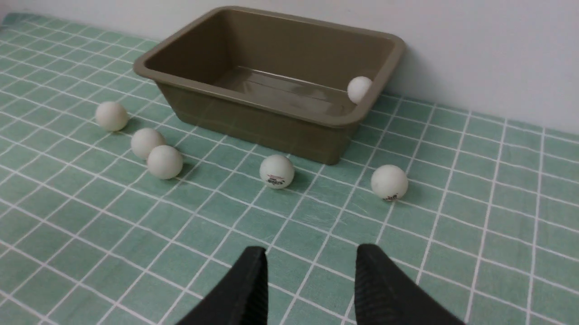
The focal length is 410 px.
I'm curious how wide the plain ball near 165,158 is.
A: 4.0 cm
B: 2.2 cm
A

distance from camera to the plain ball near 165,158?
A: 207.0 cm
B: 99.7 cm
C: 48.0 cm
C

